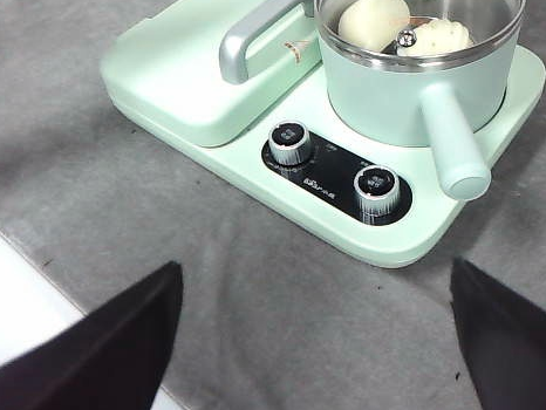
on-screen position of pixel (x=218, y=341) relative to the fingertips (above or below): below
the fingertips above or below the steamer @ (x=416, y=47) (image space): below
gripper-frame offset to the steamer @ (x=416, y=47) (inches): 2.9 right, then 0.1 up, then 10.9 forward
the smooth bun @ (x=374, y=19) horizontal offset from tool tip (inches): 1.9 right
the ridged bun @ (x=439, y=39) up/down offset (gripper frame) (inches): 0.3 up
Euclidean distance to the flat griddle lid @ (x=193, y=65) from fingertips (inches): 14.7
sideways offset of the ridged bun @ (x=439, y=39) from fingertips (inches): 3.6 right
